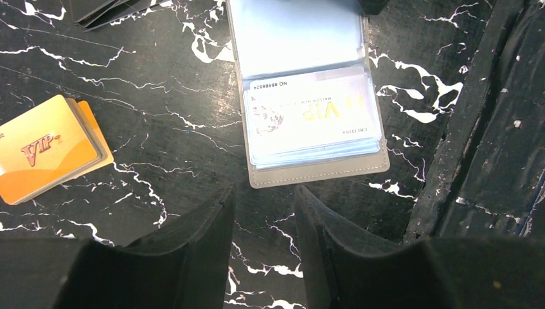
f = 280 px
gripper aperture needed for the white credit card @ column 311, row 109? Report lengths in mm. 56 mm
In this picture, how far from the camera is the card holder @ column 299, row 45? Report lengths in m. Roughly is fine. 0.21 m
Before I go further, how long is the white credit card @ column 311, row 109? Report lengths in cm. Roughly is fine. 10 cm
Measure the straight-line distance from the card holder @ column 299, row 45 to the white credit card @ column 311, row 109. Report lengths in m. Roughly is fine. 0.05 m
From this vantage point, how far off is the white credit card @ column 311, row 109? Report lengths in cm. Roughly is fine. 21 cm
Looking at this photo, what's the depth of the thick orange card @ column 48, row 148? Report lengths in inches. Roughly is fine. 8 in
